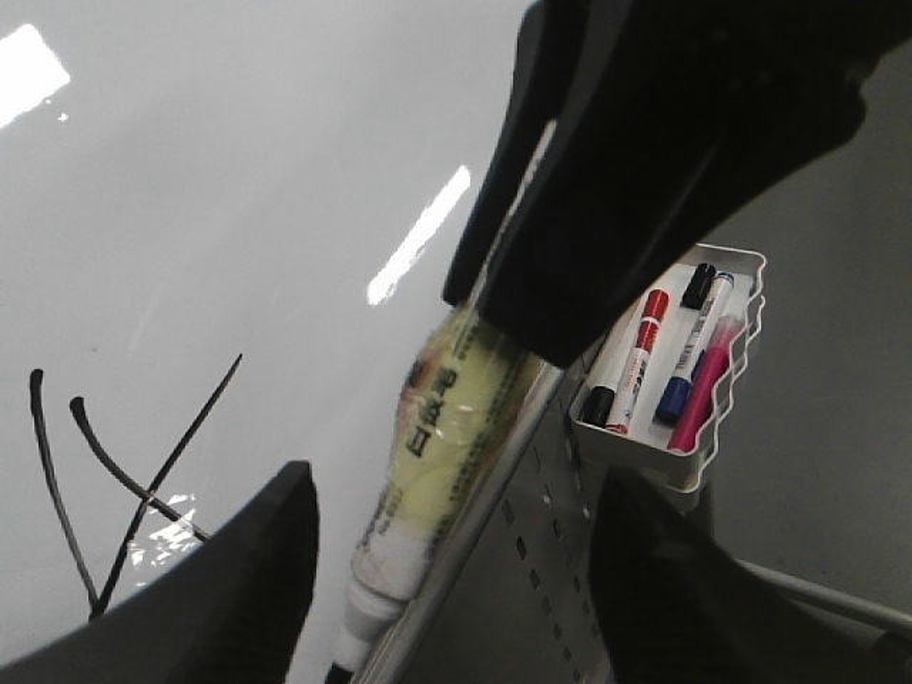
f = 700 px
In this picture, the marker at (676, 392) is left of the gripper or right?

Right.

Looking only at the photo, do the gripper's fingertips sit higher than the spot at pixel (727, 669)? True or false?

True.

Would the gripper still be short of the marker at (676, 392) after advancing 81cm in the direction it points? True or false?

False.

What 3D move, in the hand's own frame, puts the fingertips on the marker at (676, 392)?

15.7cm to the right, 15.1cm down, 34.0cm forward.

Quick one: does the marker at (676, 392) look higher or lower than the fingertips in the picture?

Higher.

